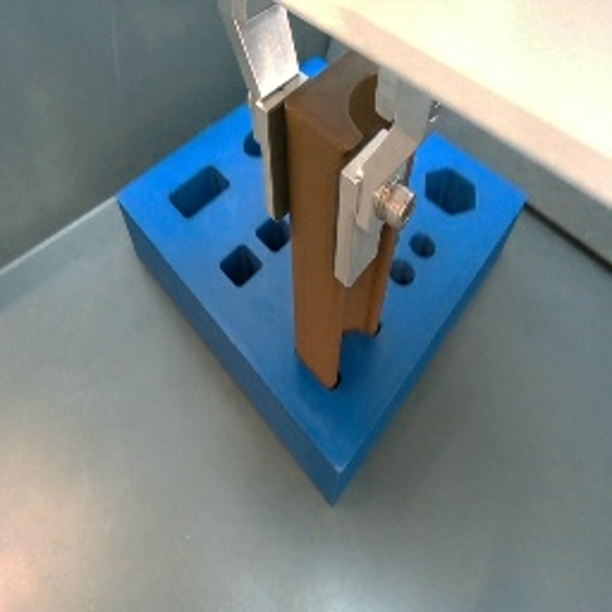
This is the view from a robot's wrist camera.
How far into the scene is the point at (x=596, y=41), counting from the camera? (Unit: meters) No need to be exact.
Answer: Roughly 0.06 m
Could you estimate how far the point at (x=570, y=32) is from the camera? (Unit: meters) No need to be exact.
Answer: Roughly 0.06 m
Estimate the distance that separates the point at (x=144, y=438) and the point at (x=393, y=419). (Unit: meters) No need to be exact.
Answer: Roughly 0.17 m
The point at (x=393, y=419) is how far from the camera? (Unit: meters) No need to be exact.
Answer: Roughly 0.26 m
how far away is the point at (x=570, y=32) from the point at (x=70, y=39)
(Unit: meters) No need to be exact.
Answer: Roughly 0.35 m
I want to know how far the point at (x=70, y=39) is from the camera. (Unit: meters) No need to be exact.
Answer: Roughly 0.29 m
